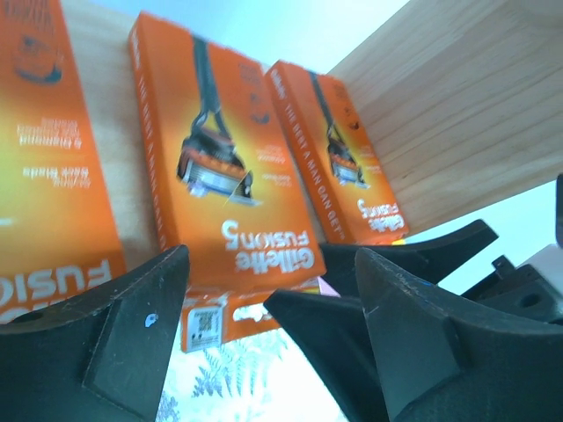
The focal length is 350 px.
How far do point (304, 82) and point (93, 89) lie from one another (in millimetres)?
185

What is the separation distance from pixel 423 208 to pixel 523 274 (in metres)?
0.155

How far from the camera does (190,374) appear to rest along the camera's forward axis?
37.9cm

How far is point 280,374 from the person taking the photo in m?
0.458

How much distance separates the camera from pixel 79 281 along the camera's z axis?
0.419ft

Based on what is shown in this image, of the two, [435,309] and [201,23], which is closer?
[435,309]

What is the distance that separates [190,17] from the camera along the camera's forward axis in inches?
16.78

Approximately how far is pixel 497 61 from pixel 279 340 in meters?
0.402

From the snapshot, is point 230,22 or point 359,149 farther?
point 230,22

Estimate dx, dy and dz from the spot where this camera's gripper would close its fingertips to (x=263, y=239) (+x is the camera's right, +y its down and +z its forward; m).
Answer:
(-0.005, -0.003, 0.052)

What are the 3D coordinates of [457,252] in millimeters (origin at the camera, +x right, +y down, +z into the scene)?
(114, 24, 213)

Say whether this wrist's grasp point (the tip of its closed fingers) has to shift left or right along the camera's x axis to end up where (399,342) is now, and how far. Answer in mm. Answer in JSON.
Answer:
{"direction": "right", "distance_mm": 37}

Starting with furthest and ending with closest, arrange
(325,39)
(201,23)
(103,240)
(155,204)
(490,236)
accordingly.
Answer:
(325,39), (201,23), (490,236), (155,204), (103,240)

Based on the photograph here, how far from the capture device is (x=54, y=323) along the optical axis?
6.8 cm

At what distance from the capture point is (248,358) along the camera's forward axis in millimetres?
436

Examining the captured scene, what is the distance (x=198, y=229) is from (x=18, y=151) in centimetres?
8.1

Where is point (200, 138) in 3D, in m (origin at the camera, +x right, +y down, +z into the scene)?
(-0.043, -0.044, 0.200)

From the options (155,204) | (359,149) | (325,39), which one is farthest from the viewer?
(325,39)

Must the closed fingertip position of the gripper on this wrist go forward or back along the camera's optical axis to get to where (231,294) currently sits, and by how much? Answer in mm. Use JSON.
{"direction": "forward", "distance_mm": 27}

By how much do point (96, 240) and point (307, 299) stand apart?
96 millimetres

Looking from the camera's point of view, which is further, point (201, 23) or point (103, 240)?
point (201, 23)

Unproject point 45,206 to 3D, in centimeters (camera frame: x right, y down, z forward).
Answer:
(-8.7, -0.3, 13.0)

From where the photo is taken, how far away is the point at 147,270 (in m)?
0.112

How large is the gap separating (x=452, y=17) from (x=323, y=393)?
0.480m

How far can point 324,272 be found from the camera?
0.225 metres

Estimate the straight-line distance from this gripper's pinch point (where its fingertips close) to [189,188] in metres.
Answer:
0.062

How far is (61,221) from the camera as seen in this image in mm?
131
